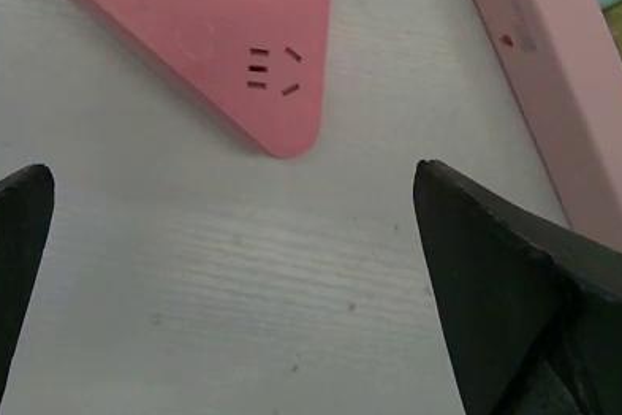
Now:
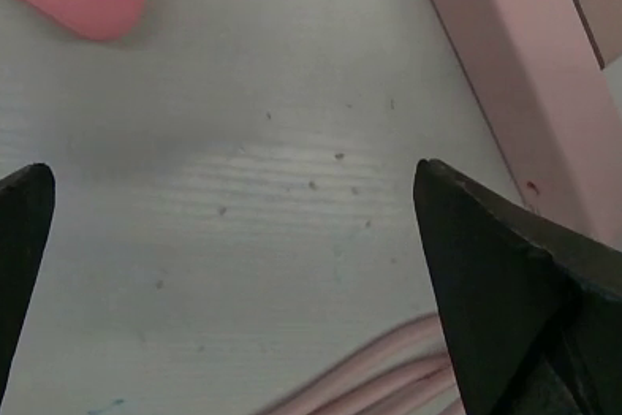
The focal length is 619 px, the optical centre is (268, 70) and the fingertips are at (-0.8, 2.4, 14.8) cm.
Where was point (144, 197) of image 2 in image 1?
[289, 289]
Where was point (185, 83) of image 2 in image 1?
[334, 195]
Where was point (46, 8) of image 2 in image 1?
[250, 131]
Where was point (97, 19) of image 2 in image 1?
[286, 142]
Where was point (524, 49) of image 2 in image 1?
[621, 188]
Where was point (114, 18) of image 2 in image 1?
[298, 141]
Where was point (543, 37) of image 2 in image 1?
out of view
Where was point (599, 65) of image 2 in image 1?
out of view
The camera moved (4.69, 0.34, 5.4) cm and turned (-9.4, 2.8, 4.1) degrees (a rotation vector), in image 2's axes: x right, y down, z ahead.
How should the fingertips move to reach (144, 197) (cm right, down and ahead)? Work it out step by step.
In image 1: (289, 289)
Lens distortion: small
With the camera's turn undone = (289, 289) rotated by (9.4, -2.8, -4.1) degrees = (270, 179)
Shift in x = 270 − 144 = 126 px
Pixels from centre = 270 − 268 = 2 px
Depth = (focal length × move right − pixels from centre × move ahead) ÷ shift = (619 × 4.69 − 2 × 5.4) ÷ 126 = (2903.11 − 10.8) ÷ 126 = 2892.31 ÷ 126 = 23.0 cm
Right of the camera = (x − centre x) × depth ÷ focal length = (144 − 268) × 23.0 ÷ 619 = -4.6 cm
Down from the camera = (y − centre y) × depth ÷ focal length = (197 − 70) × 23.0 ÷ 619 = 4.7 cm
From the fingertips = (right, down, depth) − fingertips = (-4.6, 4.7, 23.0) − (-0.8, 2.4, 14.8) = (-3.8, 2.3, 8.2) cm
Would closing now pinch that exact spot? no
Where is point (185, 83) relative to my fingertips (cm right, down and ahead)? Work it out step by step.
In image 1: (334, 195)
Lens distortion: small
With the camera's turn undone = (334, 195) rotated by (9.4, -2.8, -4.1) degrees = (308, 88)
Shift in x = 308 − 185 = 123 px
Pixels from centre = 308 − 268 = 40 px
Depth = (focal length × move right − pixels from centre × move ahead) ÷ shift = (619 × 4.69 − 40 × 5.4) ÷ 123 = (2903.11 − 216) ÷ 123 = 2687.11 ÷ 123 = 21.8 cm
Right of the camera = (x − centre x) × depth ÷ focal length = (185 − 268) × 21.8 ÷ 619 = -2.9 cm
Down from the camera = (y − centre y) × depth ÷ focal length = (83 − 70) × 21.8 ÷ 619 = 0.5 cm
From the fingertips = (right, down, depth) − fingertips = (-2.9, 0.5, 21.8) − (-0.8, 2.4, 14.8) = (-2.1, -1.9, 7.0) cm
Would closing now pinch that exact spot? no
